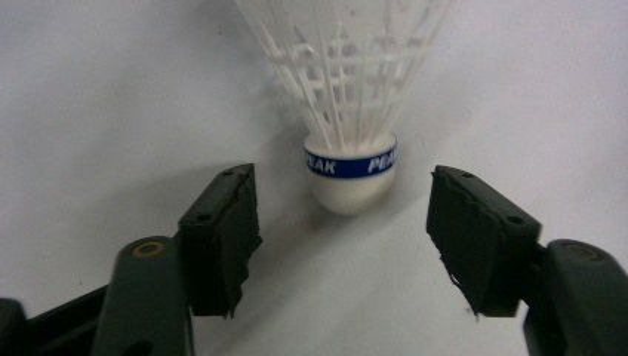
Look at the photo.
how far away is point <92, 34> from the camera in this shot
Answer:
84 mm
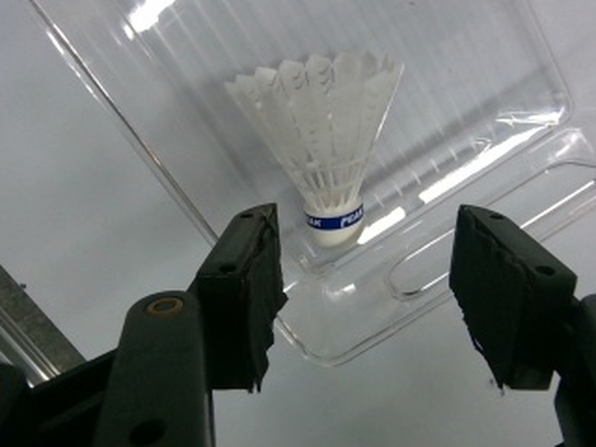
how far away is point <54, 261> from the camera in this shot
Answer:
201 mm
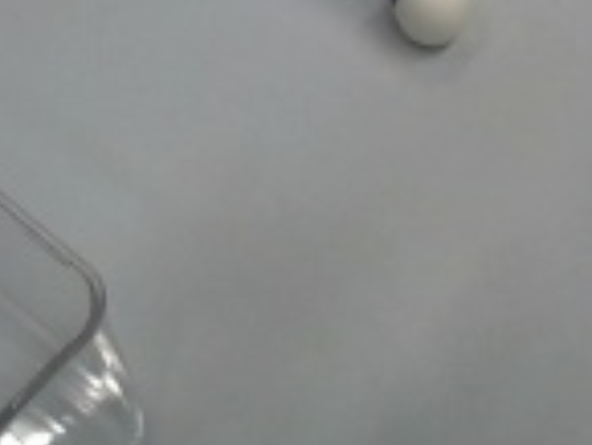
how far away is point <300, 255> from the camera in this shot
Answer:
259 mm
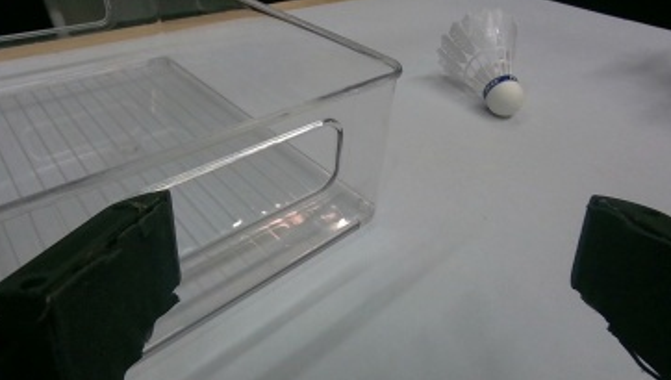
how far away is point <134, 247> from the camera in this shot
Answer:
70 mm
